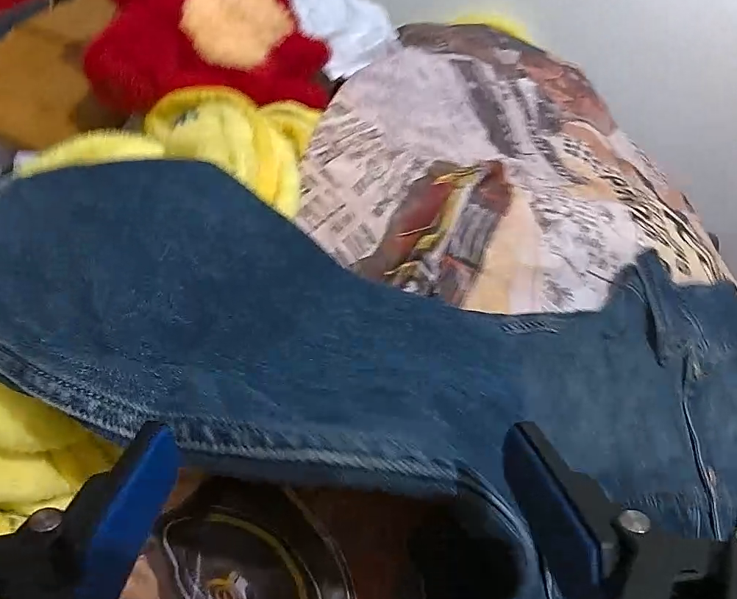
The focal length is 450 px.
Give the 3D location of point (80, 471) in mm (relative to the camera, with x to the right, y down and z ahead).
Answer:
(-138, 83, 174)

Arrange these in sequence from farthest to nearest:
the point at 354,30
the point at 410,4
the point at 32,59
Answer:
the point at 410,4, the point at 354,30, the point at 32,59

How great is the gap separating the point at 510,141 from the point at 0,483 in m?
0.61

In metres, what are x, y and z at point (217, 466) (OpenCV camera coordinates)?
(-0.046, 0.051, 0.126)

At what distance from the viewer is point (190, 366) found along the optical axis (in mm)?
150

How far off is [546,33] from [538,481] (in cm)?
157.2

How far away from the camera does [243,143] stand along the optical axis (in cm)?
26.4

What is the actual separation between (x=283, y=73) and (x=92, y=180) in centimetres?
29.6

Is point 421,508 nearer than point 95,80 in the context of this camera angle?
Yes

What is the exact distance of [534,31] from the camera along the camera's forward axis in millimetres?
1241

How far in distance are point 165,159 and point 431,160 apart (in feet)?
0.76

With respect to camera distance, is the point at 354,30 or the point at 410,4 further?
the point at 410,4

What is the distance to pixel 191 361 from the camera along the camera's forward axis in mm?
152

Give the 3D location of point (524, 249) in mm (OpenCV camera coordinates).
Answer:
(133, -42, 369)

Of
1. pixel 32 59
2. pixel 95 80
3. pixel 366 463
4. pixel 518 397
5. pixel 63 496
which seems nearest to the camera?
pixel 366 463

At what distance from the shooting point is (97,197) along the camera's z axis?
0.18 meters

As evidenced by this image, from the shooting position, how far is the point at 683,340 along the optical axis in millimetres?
319

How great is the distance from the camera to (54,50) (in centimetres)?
36.0

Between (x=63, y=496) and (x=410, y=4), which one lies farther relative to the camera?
(x=410, y=4)

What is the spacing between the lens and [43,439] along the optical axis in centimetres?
15.3

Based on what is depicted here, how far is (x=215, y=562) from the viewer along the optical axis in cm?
20.3

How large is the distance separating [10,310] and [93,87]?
0.26 m

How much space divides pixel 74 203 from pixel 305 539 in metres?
0.20
